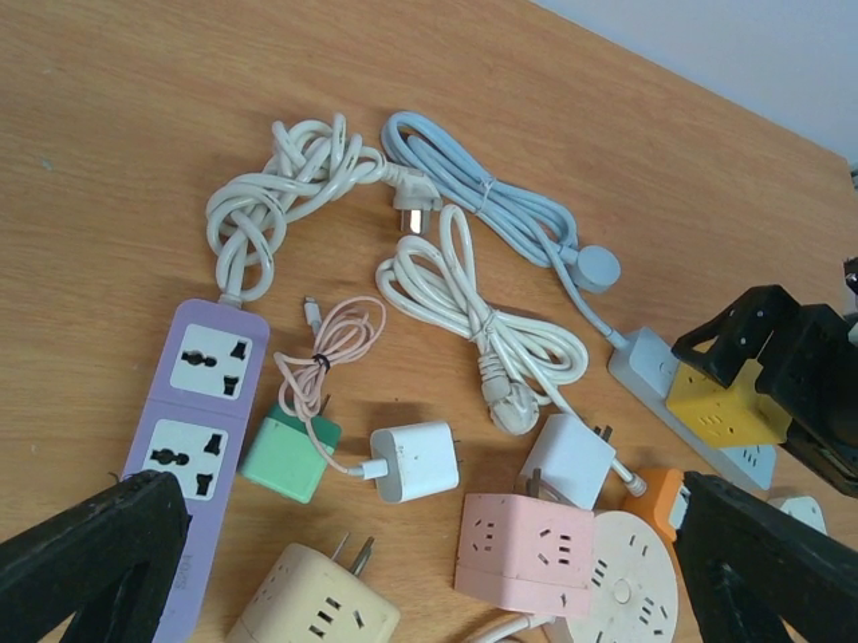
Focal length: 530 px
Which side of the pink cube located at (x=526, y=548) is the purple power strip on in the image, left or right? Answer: Left
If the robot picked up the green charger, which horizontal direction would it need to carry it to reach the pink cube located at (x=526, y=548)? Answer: Right
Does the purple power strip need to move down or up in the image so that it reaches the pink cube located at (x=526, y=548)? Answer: Down
